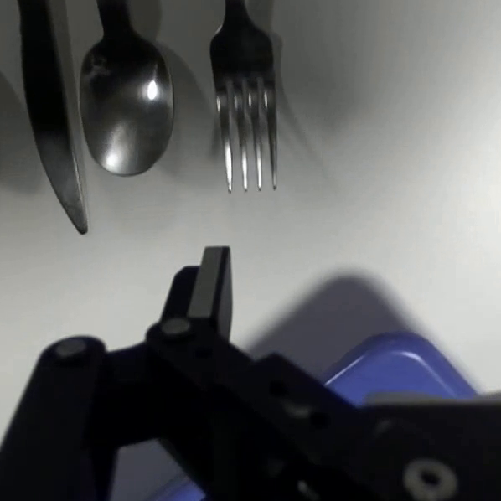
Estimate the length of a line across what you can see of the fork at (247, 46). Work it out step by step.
Physical size ≈ 2.7 cm
Opposite edges: (209, 49), (273, 44)
Apparent size = √((273 − 209)² + (49 − 44)²) = 64 px
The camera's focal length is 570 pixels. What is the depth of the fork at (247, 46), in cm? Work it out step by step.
Depth = focal length × physical size ÷ apparent size = 570 × 2.7 ÷ 64 = 24.0 cm
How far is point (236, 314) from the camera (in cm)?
28.0
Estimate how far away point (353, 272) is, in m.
0.271
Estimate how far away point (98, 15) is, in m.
0.237
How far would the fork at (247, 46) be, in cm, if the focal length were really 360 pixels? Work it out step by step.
Depth = focal length × physical size ÷ apparent size = 360 × 2.7 ÷ 64 = 15.2 cm
